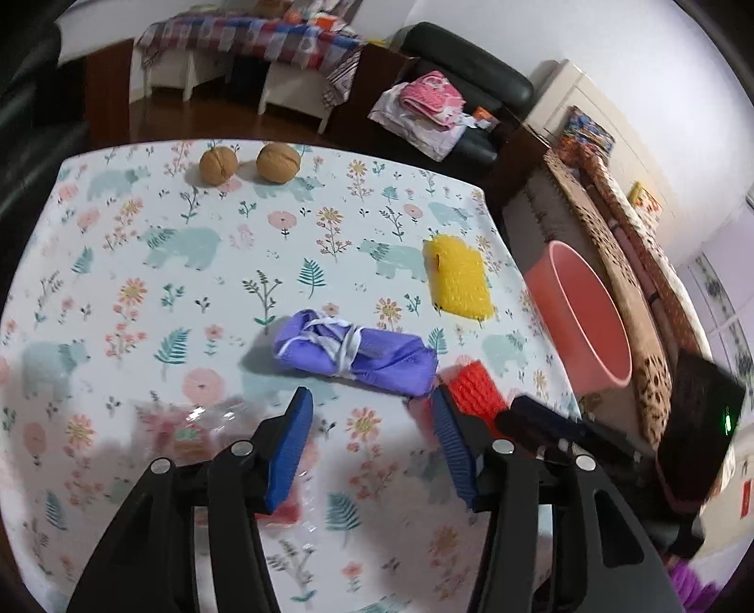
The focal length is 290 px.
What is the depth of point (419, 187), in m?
0.310
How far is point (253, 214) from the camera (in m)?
0.202
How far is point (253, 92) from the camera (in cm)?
124.6
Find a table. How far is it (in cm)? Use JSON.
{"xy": [198, 245], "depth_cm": 17.0}
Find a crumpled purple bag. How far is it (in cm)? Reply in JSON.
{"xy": [358, 352], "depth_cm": 15.9}
